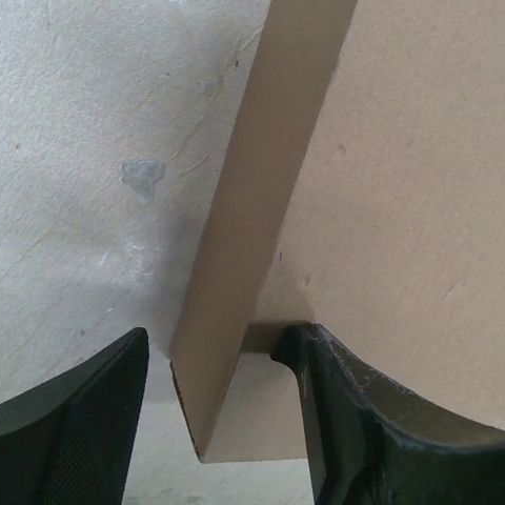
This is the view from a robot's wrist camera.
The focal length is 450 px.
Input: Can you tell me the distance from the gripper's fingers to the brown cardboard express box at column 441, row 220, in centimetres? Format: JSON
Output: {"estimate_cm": 7.8}
